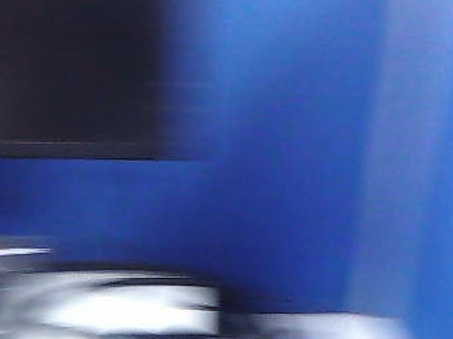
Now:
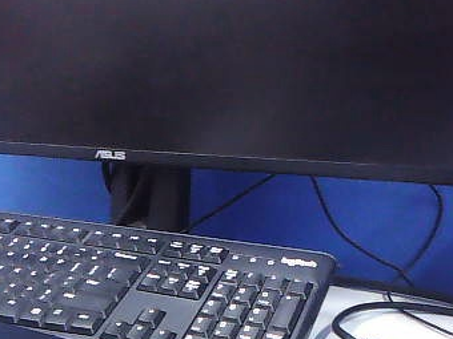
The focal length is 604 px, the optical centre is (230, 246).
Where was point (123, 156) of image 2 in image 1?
out of view
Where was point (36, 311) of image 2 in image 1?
out of view
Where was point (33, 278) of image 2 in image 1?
out of view
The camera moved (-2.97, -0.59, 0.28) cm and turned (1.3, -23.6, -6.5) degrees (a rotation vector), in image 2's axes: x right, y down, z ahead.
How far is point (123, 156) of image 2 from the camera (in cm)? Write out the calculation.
Same point in image 1: out of view, so can't triangulate
Depth by eye ≈ 51.9 cm
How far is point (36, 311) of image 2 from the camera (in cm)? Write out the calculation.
Same point in image 1: out of view, so can't triangulate
Depth by eye ≈ 48.5 cm
